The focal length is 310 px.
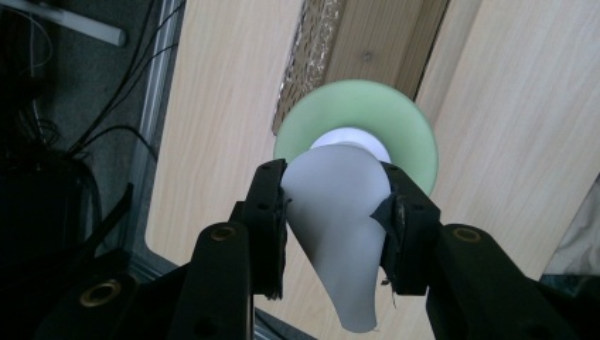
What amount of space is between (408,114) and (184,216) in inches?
19.96

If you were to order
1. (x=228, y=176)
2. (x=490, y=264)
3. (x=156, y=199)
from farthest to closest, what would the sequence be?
1. (x=156, y=199)
2. (x=228, y=176)
3. (x=490, y=264)

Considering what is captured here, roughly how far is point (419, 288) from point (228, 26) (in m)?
0.481

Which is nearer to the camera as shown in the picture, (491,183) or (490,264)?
(490,264)

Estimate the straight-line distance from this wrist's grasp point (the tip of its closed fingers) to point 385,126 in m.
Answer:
0.047

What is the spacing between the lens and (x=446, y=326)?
6.6 centimetres

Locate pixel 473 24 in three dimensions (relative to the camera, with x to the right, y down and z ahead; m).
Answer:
(0.206, -0.173, 0.362)

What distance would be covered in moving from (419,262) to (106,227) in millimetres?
1652

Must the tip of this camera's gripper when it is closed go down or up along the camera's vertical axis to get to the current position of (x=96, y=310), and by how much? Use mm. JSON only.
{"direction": "down", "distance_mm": 17}

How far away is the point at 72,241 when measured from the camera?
1.596 metres

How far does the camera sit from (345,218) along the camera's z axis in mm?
91

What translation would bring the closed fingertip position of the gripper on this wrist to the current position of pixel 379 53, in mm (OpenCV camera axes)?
(94, -160, 285)

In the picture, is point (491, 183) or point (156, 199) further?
point (156, 199)

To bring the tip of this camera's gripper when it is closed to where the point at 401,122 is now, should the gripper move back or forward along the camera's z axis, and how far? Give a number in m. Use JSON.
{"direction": "forward", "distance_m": 0.023}

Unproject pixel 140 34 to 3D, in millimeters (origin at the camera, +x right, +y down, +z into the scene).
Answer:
(-696, -592, 1333)

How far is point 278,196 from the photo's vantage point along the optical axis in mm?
88

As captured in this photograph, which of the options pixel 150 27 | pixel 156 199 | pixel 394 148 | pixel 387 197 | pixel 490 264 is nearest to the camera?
pixel 490 264

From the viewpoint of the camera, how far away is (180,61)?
1.663 ft

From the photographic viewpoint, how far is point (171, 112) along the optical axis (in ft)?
1.737

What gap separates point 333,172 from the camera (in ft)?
0.306

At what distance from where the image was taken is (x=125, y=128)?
1.445 m

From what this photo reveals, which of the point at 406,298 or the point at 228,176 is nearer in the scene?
the point at 406,298

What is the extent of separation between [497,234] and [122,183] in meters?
1.584

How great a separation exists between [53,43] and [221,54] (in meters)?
1.575

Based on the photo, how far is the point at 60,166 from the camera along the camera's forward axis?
149.2cm

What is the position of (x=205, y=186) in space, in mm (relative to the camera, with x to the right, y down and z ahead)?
(-162, 28, 530)

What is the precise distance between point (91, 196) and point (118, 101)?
52.4 centimetres
